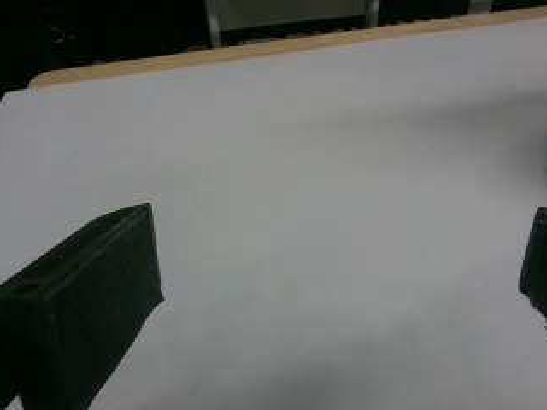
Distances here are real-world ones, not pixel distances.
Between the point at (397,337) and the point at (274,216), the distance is 95 mm.
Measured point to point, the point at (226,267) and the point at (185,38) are 1694 mm apart.
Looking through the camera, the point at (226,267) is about 192 mm away.
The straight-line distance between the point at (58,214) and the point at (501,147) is 296 mm.
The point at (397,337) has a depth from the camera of 157 mm.
